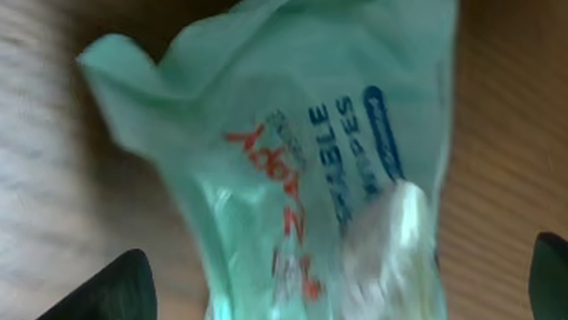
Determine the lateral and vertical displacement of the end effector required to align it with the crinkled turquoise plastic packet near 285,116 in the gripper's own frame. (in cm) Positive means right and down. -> -0.8, -2.6
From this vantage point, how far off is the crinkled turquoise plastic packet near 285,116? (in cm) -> 10.1
